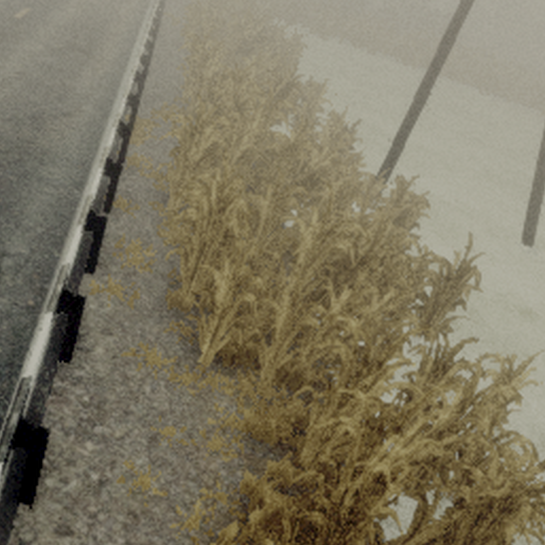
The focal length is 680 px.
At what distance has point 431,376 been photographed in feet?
27.4

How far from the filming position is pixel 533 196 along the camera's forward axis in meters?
16.7

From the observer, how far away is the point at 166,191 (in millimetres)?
12264

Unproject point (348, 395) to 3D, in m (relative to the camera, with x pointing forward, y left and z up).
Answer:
(6.87, -0.70, -1.21)

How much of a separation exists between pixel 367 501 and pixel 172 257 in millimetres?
5722

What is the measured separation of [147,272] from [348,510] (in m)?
4.86

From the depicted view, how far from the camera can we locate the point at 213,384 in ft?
25.6

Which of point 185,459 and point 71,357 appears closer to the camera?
point 185,459

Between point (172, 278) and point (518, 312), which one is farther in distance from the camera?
point (518, 312)

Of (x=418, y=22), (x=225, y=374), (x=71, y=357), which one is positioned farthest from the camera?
(x=418, y=22)

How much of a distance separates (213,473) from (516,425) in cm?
570

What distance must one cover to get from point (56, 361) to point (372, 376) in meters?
3.31

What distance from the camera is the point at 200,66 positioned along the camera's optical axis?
16.8 meters

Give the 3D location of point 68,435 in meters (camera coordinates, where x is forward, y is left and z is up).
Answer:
(6.34, 1.99, -1.58)

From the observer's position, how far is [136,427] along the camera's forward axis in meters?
6.83

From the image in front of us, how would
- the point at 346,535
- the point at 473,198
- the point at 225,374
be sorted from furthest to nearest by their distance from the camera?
1. the point at 473,198
2. the point at 225,374
3. the point at 346,535

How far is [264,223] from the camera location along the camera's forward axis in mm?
10620

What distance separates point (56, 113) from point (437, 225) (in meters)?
9.83

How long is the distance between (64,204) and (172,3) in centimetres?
2559

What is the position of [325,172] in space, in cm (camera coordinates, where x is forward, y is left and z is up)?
(1379, -96, 199)

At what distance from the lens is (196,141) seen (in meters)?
10.9
